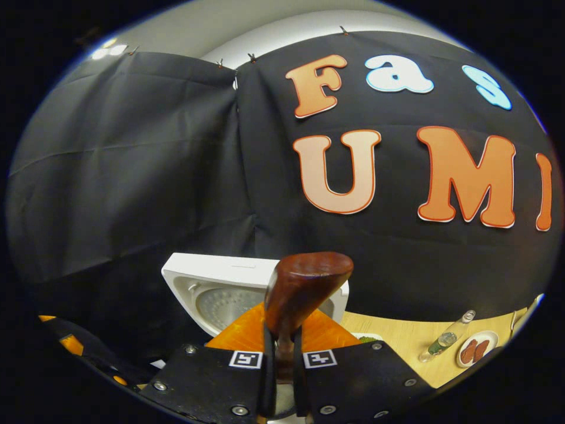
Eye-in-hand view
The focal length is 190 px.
what is distance of the surface at (436,207) to the camera
A. 14.2 cm B. 24.9 cm
B. 24.9 cm
Which is the far one, the surface at (153,228) or the spoon at pixel (305,288)?
A. the spoon at pixel (305,288) B. the surface at (153,228)
B. the surface at (153,228)
How much more distant than the surface at (122,223) is the surface at (248,151)?
A. 23.0 cm B. 15.3 cm
A. 23.0 cm
